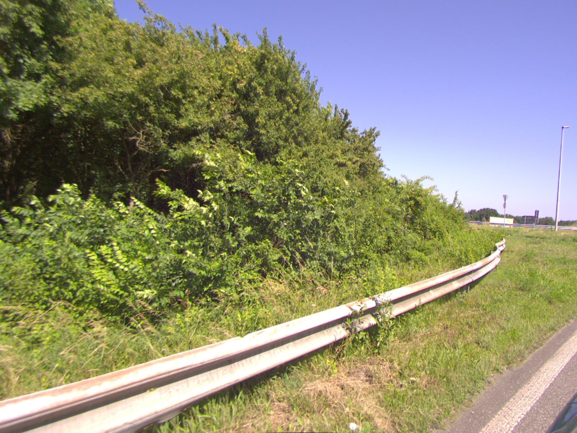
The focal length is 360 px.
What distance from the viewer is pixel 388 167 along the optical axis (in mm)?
24507

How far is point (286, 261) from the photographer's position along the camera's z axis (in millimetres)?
7016

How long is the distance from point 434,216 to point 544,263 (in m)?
7.06

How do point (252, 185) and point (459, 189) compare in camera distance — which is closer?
point (252, 185)

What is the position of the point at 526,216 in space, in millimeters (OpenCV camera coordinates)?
(28149, 43, 41212)

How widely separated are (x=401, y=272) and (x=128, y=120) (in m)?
7.32

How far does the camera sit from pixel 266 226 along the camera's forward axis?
7.55 metres

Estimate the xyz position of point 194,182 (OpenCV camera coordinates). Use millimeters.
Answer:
(-2829, -980, 10947)

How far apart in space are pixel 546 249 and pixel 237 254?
13.4 meters

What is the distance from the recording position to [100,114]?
7621 millimetres

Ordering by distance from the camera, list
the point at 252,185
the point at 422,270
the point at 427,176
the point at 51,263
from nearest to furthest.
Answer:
the point at 51,263
the point at 252,185
the point at 422,270
the point at 427,176

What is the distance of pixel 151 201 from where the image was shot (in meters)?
10.4

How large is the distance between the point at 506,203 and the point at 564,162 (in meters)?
9.20

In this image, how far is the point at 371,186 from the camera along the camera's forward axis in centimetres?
1900

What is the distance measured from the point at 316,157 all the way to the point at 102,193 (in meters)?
5.80

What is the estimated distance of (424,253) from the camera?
11.5 metres

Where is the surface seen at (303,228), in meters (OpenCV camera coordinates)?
(0.31, 0.23, 7.14)

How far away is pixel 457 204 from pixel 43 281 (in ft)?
76.0

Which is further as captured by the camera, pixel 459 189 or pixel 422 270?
pixel 459 189

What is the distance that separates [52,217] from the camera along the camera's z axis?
5.50m

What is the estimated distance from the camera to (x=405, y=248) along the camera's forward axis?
37.3ft

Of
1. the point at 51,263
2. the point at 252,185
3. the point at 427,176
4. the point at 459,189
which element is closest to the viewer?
the point at 51,263

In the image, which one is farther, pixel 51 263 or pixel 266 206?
pixel 266 206
